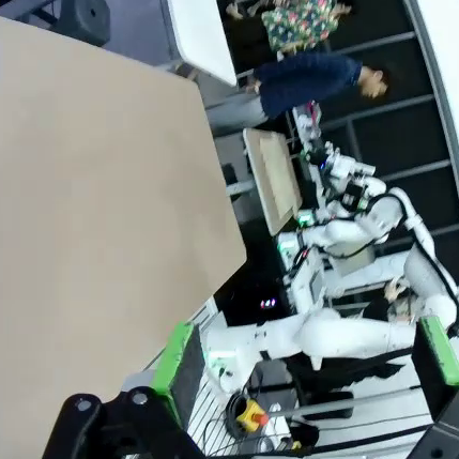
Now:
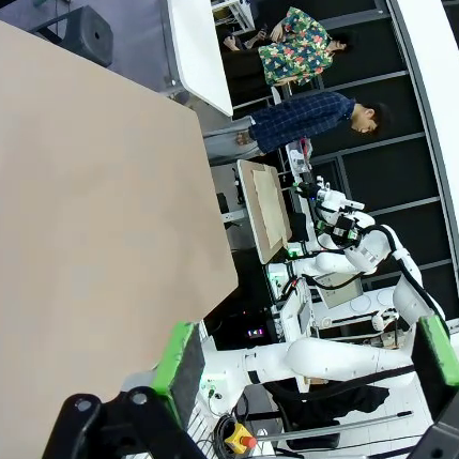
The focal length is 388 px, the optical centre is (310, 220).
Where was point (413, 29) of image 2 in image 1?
out of view
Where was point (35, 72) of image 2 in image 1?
[18, 62]
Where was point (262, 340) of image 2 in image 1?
[274, 311]
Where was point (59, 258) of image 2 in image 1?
[54, 254]
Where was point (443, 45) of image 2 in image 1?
[451, 7]
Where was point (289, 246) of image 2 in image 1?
[299, 215]
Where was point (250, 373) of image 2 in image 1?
[261, 352]
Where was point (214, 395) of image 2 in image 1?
[225, 373]
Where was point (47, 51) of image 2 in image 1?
[31, 39]
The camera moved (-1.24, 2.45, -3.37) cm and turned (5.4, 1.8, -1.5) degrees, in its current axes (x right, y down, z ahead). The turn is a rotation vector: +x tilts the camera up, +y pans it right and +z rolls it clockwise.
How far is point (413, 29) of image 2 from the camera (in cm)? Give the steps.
In image 1: out of view, so can't triangulate
Depth ≈ 437.2 cm
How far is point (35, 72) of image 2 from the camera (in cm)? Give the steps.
In image 1: (18, 62)
Lens distortion: too large to triangulate
Depth ≈ 46.3 cm
